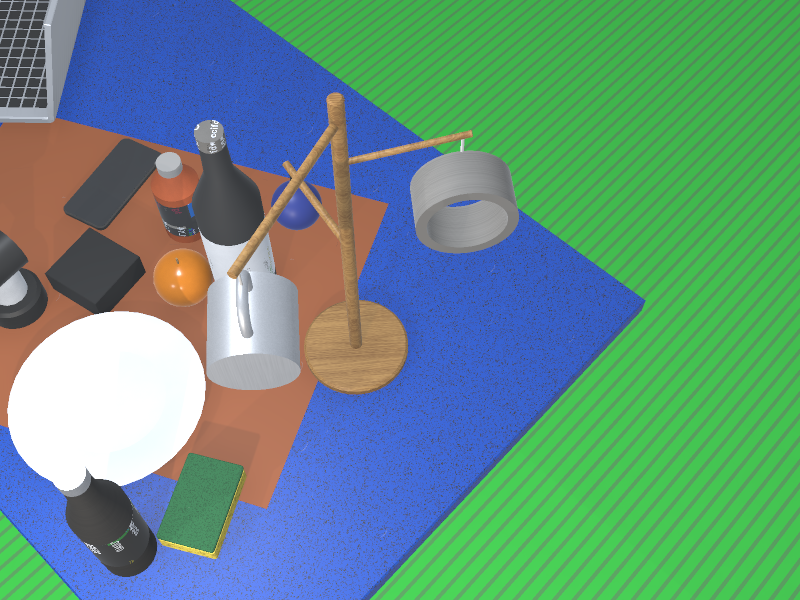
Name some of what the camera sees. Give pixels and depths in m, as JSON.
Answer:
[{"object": "sponge", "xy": [202, 506], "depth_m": 1.087}, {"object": "bottle", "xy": [176, 197], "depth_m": 1.218}]

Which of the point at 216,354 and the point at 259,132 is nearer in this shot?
the point at 216,354

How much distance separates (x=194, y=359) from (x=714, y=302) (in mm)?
1340

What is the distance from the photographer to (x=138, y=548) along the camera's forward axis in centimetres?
103.5

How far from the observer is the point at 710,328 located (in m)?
2.129

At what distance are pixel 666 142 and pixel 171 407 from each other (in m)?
1.596

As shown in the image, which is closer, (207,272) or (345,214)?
(345,214)

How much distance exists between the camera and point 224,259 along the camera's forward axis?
114.2 centimetres

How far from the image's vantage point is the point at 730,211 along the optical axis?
2283mm

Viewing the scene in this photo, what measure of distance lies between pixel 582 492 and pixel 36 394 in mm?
1128

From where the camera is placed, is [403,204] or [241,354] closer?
[241,354]

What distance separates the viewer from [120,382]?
46.94 inches

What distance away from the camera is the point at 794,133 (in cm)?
239.9

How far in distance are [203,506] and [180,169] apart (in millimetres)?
403

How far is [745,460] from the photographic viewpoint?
1.977 m

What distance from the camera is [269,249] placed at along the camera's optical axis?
1.182 meters

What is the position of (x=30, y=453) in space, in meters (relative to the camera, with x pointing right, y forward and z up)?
(-0.420, 1.135, -0.175)

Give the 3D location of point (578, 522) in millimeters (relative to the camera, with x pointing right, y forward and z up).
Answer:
(342, 1914, -426)
